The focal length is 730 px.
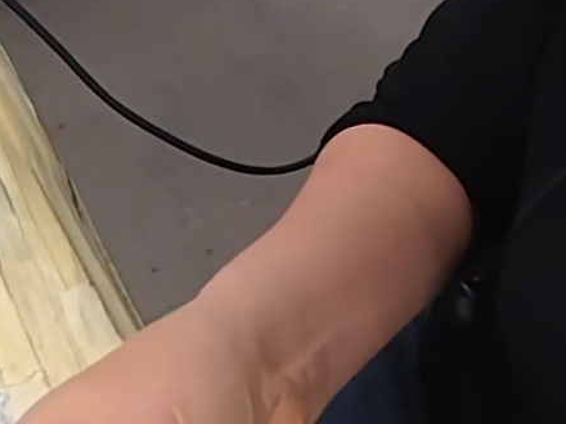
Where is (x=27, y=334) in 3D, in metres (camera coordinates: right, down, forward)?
(-0.100, 0.048, 0.277)

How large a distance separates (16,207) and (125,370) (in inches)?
6.20

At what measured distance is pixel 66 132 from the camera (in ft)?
4.638

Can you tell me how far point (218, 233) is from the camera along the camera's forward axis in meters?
1.297

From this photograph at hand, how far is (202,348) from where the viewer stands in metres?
0.188

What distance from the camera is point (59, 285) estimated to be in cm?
29.0

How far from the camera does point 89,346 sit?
0.905ft

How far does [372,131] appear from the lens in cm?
34.7

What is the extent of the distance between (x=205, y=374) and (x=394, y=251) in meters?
0.119

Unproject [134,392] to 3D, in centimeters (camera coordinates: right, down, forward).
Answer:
(-3.6, 4.3, 17.2)

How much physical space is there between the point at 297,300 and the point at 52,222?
135 mm

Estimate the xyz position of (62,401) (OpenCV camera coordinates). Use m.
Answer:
(-0.056, 0.048, 0.180)

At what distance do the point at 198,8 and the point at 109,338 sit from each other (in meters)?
1.562

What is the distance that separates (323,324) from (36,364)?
0.376 feet

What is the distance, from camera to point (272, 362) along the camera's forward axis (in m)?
0.206

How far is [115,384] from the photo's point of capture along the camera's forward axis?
0.576 ft

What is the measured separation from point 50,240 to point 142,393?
0.151m

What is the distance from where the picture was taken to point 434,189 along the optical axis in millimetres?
313
